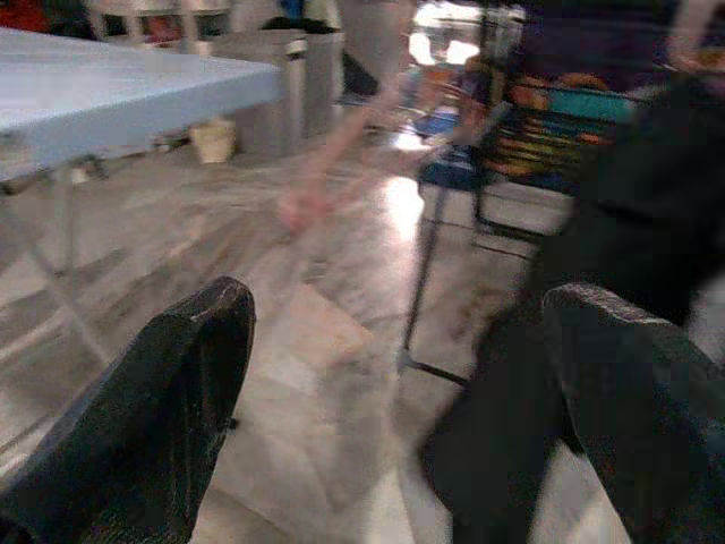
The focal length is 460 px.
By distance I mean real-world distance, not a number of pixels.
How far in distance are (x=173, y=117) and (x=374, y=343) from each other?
0.77 metres

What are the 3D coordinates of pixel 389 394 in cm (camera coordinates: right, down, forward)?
(5.2, 27.9, 99.9)

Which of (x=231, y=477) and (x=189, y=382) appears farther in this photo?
(x=231, y=477)

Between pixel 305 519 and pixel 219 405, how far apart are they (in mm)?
822

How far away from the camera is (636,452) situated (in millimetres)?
70

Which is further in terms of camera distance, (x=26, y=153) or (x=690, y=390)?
(x=26, y=153)

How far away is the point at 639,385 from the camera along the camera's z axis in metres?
0.07

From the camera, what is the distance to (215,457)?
0.08m

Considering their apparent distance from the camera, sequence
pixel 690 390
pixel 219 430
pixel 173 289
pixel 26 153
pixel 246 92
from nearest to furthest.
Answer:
pixel 690 390, pixel 219 430, pixel 26 153, pixel 246 92, pixel 173 289

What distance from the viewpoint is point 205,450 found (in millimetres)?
75

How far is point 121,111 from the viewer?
44.0cm

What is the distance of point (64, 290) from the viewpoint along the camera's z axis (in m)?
0.78

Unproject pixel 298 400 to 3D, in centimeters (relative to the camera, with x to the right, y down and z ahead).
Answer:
(-14.4, 28.7, 98.2)

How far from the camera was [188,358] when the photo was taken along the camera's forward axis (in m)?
0.07

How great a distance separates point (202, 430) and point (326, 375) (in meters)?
1.00

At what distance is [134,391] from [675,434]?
0.237 ft

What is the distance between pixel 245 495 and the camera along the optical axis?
81.7 cm

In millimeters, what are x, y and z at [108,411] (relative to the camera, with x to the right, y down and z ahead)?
(-33, 18, 58)

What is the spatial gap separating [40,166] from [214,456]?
0.41 m

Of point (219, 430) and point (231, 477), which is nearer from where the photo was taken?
point (219, 430)

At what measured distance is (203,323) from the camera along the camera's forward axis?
0.239 feet

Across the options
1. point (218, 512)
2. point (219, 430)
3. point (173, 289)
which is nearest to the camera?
point (219, 430)

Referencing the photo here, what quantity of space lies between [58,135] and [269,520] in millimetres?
686
